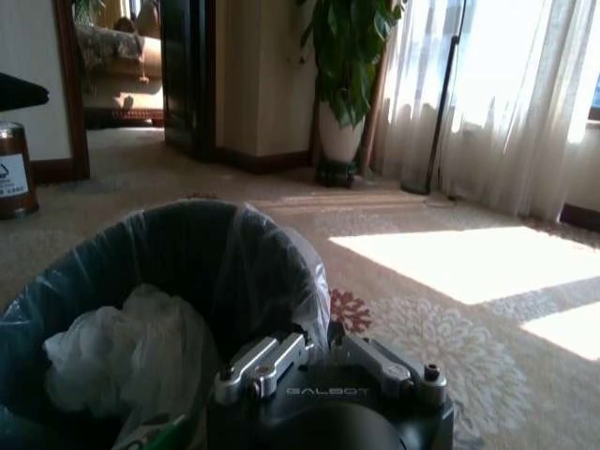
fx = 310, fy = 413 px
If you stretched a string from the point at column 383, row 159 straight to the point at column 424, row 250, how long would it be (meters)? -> Approx. 1.34 m.
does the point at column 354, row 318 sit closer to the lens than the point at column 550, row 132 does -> Yes.
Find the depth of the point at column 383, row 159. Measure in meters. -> Approx. 2.60 m.
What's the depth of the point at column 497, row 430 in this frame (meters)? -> Approx. 0.63 m.
